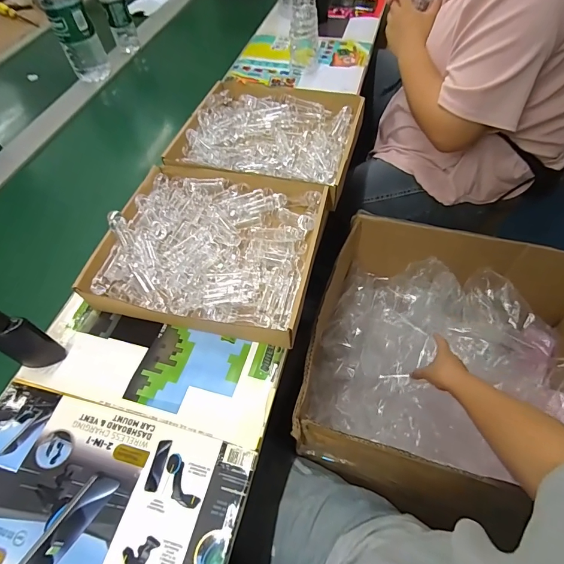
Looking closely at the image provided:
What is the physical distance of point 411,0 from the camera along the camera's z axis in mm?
714

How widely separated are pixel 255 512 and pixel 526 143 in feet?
2.770

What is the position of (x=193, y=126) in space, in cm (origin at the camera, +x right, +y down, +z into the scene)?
(-16.8, -29.6, 68.6)

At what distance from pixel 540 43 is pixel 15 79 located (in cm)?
131.1

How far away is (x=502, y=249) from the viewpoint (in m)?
0.734

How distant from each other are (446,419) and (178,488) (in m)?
0.510

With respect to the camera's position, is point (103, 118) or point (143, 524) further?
point (103, 118)

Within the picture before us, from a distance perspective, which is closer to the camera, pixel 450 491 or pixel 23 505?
pixel 23 505

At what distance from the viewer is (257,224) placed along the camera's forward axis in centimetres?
58.1

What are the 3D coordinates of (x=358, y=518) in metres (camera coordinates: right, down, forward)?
(0.101, 0.310, 0.473)

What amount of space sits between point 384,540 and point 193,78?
5.084 ft

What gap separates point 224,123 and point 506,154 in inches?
23.02

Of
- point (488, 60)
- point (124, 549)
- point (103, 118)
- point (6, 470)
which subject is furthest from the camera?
point (103, 118)

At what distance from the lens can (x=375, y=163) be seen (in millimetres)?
838

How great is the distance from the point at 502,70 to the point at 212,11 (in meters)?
1.257

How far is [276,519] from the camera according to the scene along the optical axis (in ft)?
1.642

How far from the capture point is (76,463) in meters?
0.410

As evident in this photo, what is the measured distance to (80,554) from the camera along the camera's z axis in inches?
14.13

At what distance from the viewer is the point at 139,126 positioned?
41.14 inches

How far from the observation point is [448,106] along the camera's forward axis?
2.053 ft

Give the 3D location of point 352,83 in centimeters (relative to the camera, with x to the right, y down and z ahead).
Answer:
(16.8, -47.1, 85.6)

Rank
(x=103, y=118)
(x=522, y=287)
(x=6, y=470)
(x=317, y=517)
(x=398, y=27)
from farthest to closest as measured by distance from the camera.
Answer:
(x=103, y=118), (x=522, y=287), (x=398, y=27), (x=317, y=517), (x=6, y=470)

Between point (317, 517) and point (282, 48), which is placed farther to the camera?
point (282, 48)
